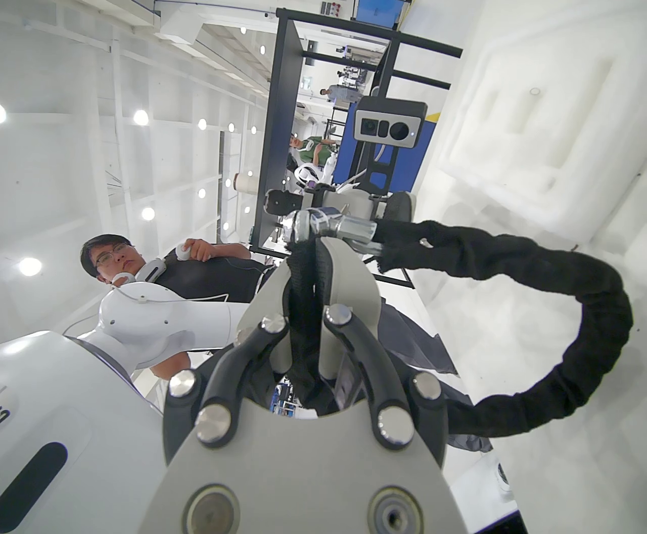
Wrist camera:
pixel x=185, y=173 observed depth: 4301 millimetres.
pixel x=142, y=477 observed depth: 220 millimetres.
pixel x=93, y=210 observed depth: 2743 millimetres.
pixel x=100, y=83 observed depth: 2509 millimetres.
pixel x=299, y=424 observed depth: 59 millimetres.
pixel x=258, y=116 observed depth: 5827 millimetres.
